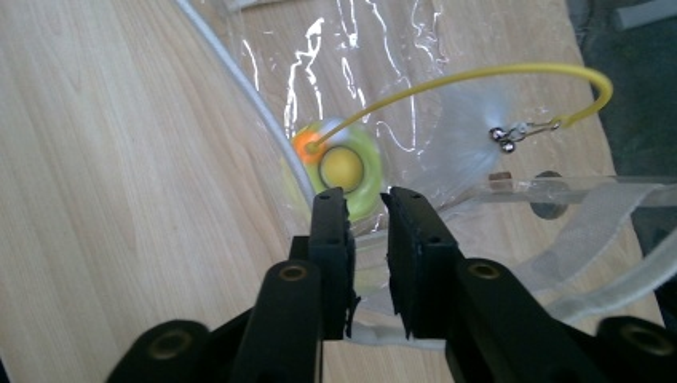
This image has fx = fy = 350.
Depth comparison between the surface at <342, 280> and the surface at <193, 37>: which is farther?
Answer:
the surface at <193, 37>
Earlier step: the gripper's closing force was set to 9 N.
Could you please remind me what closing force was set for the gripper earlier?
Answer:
9 N
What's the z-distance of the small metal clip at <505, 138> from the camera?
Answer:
about 35.0 cm
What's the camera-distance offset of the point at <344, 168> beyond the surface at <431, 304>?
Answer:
about 23.0 cm
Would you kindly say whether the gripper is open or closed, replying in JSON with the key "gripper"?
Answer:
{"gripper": "open"}
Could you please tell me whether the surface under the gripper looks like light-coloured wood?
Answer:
Yes, it does.
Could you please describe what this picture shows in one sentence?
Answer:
A black two-fingered gripper is held over a light wooden surface with clear plastic, a green and yellow round object, and a curved yellow cord or rod with a small metal clip at its end.
